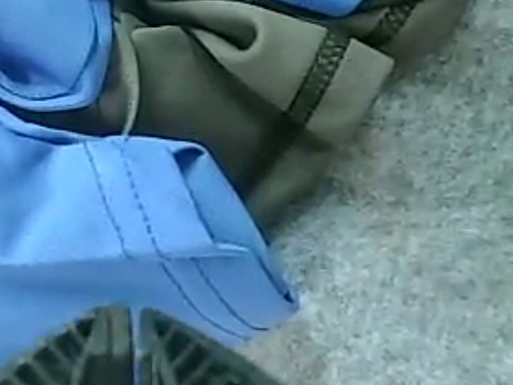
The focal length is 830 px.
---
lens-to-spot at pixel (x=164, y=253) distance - 17 centimeters
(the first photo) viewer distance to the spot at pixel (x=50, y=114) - 18 centimeters
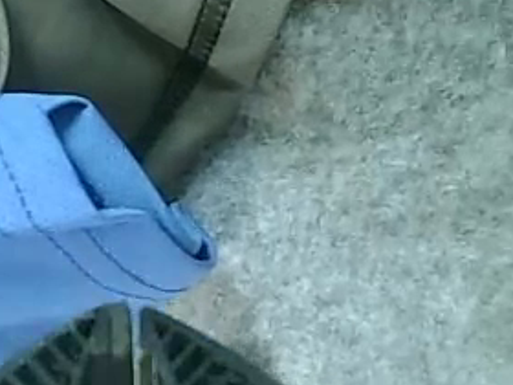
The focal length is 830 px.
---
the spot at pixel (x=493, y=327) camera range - 22 centimeters
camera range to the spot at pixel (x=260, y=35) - 18 centimeters
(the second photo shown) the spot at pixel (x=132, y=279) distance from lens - 17 centimeters
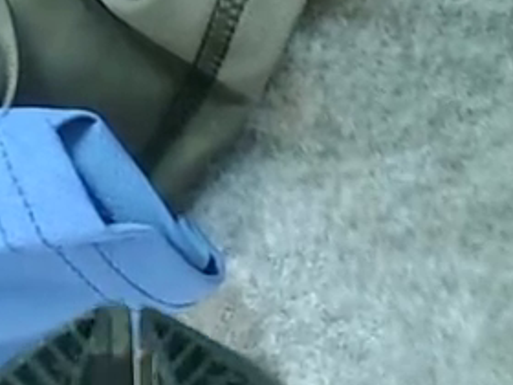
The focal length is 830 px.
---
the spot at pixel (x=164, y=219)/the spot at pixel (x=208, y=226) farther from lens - the spot at pixel (x=208, y=226)
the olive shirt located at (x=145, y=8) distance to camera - 18 centimeters
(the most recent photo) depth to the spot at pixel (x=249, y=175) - 22 centimeters
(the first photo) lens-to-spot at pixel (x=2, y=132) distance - 17 centimeters
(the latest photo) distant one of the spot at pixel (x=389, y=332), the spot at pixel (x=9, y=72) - the spot at pixel (x=389, y=332)
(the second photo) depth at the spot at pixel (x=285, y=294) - 22 centimeters
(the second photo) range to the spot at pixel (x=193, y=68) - 19 centimeters
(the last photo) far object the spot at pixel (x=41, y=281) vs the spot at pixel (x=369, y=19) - the spot at pixel (x=369, y=19)
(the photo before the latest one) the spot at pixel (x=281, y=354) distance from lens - 22 centimeters
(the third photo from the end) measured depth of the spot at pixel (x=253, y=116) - 22 centimeters
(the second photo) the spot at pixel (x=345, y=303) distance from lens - 22 centimeters
